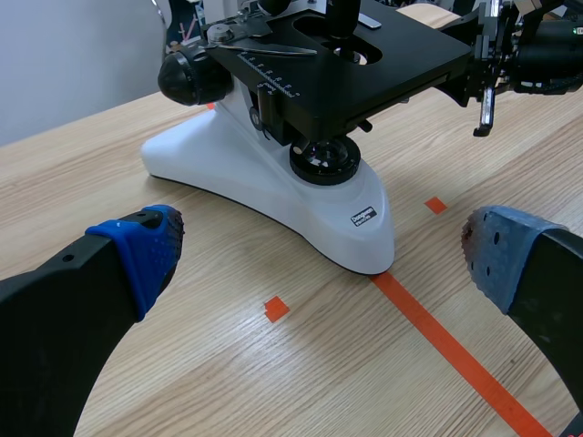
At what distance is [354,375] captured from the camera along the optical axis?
288mm

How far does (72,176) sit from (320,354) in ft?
1.160

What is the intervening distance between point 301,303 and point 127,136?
0.327 meters

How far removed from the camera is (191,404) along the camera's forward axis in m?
0.273

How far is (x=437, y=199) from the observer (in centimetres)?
40.6

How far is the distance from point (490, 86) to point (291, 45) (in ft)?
0.590

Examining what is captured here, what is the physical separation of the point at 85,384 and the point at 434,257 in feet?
1.108

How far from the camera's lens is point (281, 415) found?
0.269m

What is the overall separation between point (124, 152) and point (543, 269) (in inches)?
18.44

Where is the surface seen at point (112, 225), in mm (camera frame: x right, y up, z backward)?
(-44, 0, -86)

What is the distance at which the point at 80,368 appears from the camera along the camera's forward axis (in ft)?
0.247

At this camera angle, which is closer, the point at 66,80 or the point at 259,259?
the point at 259,259

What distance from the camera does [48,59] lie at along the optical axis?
1.069 meters

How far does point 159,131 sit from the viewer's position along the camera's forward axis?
47.4cm

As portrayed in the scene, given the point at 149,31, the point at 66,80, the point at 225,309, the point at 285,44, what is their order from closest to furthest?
the point at 285,44 < the point at 225,309 < the point at 66,80 < the point at 149,31

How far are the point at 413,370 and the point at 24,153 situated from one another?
1.674ft

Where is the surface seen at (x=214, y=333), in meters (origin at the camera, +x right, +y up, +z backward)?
(-0.069, -0.094, -0.308)

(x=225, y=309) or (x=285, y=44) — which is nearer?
(x=285, y=44)

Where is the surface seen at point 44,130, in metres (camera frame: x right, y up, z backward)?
(-0.808, 0.305, -1.143)

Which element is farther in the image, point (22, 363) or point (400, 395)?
point (400, 395)

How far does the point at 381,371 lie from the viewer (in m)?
0.289

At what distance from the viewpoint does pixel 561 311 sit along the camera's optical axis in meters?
0.077

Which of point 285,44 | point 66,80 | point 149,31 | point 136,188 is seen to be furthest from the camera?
point 149,31
